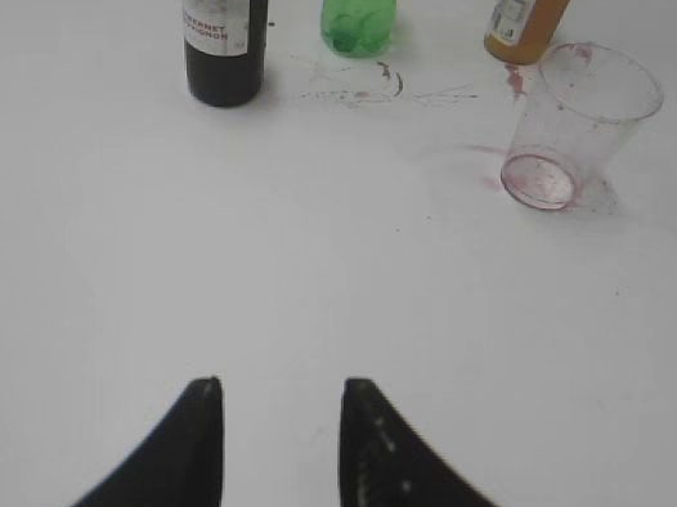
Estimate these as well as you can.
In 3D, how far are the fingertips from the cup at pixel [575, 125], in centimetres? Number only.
36.0

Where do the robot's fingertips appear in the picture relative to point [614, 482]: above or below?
above

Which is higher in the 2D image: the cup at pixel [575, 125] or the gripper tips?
the cup at pixel [575, 125]

